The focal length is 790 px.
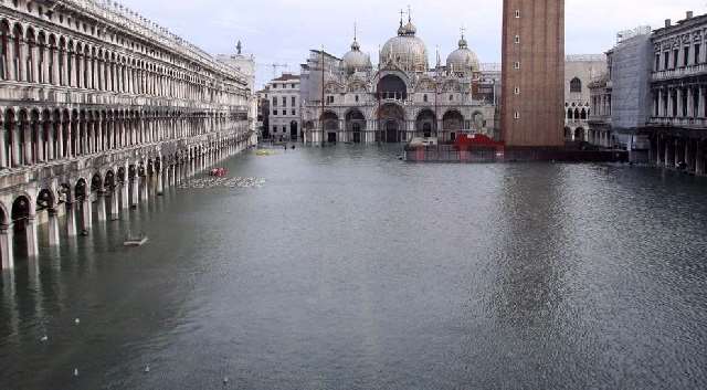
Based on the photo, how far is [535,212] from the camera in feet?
131

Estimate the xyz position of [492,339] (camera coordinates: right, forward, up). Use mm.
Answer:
(3385, 19328, -3534)

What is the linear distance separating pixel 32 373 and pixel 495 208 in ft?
95.4

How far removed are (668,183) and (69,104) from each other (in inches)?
1520

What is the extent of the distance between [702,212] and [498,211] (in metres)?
9.87

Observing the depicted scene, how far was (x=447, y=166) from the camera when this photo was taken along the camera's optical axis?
2889 inches

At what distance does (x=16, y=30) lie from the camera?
2600 centimetres

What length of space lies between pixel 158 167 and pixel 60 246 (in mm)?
20034

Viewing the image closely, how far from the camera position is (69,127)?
30.9 meters

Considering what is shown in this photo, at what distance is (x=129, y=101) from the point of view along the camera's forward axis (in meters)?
41.2

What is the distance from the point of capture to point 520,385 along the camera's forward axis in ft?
53.9

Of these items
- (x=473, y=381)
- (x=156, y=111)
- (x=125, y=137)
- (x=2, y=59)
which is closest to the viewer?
(x=473, y=381)

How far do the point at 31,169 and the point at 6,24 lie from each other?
16.0 ft

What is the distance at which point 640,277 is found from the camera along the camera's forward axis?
84.0ft

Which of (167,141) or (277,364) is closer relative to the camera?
(277,364)

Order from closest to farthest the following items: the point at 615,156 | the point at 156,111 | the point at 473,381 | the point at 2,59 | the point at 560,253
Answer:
the point at 473,381 → the point at 2,59 → the point at 560,253 → the point at 156,111 → the point at 615,156

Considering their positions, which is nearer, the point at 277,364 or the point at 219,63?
the point at 277,364

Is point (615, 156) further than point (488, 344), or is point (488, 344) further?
point (615, 156)

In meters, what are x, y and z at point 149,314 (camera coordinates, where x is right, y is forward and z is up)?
(-5.50, 21.34, -3.22)

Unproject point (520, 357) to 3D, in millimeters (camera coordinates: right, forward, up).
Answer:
(3819, 18062, -3706)

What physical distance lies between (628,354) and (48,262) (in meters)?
19.3

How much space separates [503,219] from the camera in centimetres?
3797

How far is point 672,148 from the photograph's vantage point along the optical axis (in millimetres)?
65188
